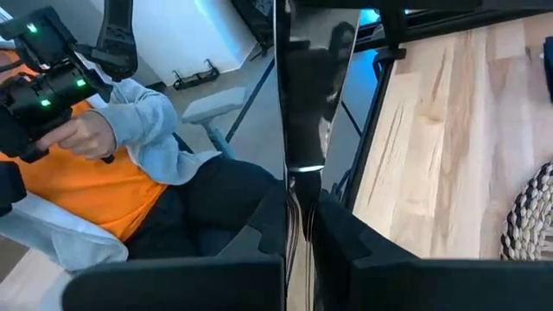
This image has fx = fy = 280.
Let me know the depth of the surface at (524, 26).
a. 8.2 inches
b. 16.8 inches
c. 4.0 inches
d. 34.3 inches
b. 16.8 inches
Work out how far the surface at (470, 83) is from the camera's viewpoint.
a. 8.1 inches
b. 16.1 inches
b. 16.1 inches
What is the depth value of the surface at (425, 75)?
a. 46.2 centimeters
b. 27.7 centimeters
a. 46.2 centimeters
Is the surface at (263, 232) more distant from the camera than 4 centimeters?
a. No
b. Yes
b. Yes
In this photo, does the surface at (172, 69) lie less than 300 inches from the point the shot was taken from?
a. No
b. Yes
b. Yes
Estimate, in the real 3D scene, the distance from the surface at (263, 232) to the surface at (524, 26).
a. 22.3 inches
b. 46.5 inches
a. 22.3 inches
